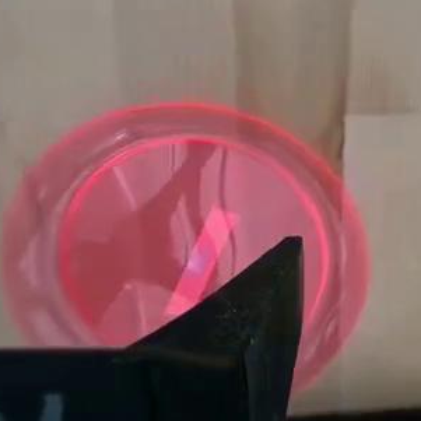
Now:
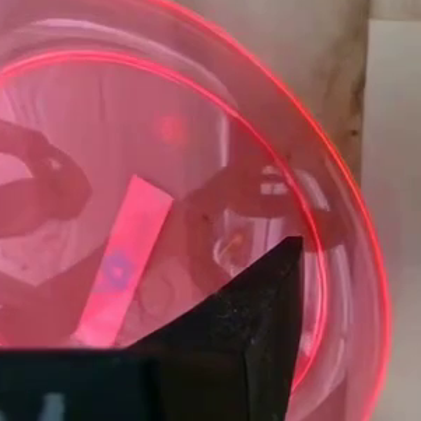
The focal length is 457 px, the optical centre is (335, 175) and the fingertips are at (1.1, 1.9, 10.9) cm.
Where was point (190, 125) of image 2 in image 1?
[249, 173]
